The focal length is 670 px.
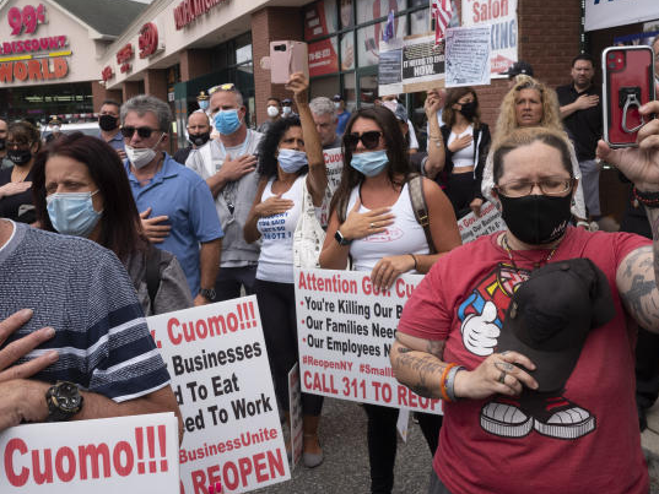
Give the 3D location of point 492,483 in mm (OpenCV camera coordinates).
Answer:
(458, 664, 1914)

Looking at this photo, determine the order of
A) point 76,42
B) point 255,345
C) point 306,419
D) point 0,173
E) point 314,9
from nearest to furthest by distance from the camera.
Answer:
point 255,345 < point 306,419 < point 0,173 < point 314,9 < point 76,42

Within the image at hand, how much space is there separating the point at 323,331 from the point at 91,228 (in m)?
1.38

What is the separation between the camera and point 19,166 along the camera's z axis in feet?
18.1

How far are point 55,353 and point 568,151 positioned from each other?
64.3 inches

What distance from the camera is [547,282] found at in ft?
5.77

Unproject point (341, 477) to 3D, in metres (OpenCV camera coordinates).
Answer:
(0.07, 1.38, 4.07)

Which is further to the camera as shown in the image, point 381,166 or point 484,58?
point 484,58

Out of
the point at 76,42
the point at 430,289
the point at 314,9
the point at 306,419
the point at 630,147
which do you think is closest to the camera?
the point at 630,147

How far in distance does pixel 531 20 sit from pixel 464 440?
7.50 metres

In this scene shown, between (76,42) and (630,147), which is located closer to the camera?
(630,147)

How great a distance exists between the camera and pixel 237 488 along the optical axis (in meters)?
3.03

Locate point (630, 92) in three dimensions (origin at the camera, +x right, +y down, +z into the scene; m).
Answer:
(0.80, -0.41, 1.77)

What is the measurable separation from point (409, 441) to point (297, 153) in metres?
2.06

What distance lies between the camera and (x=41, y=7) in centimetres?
4047

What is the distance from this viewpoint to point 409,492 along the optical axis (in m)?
3.83

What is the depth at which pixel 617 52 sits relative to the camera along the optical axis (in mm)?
1781

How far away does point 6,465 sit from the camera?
1.53 m

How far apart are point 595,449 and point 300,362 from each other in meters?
2.28

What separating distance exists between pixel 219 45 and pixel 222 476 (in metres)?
22.1

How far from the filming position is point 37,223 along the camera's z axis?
10.6 feet

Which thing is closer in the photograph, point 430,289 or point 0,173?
point 430,289

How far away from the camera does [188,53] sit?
78.6 ft
